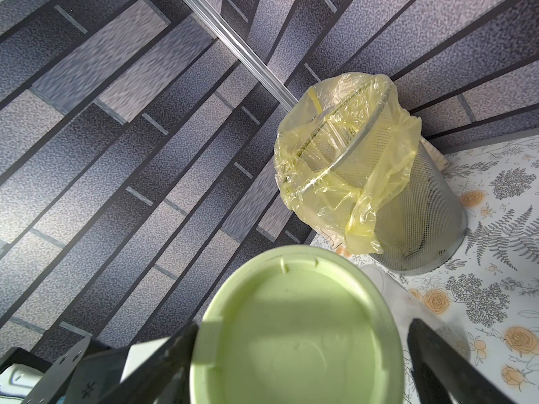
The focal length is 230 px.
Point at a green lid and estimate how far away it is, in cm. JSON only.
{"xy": [298, 335], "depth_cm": 9.3}
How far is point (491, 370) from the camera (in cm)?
26.8
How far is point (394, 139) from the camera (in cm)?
28.7
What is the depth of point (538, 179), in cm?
35.4
